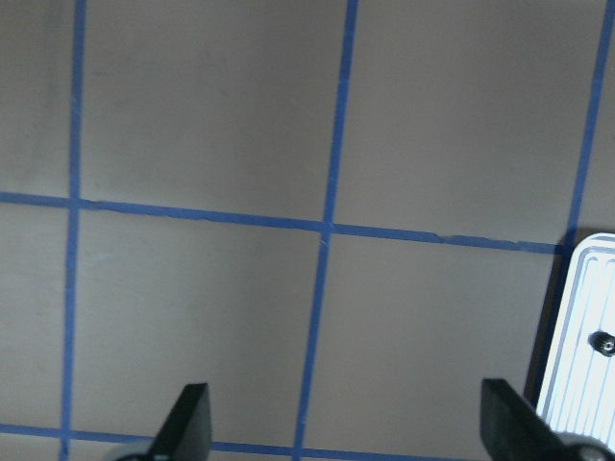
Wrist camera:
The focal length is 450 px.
How far is the surface at (337, 141) from where the picture was taken, in centimeters? 41.1 cm
please estimate depth for the surface at (233, 126)
In centimeters, please. 40.6 cm
how far away is the surface at (164, 355) from the camera in this shot
In centimeters, please. 44.2 cm
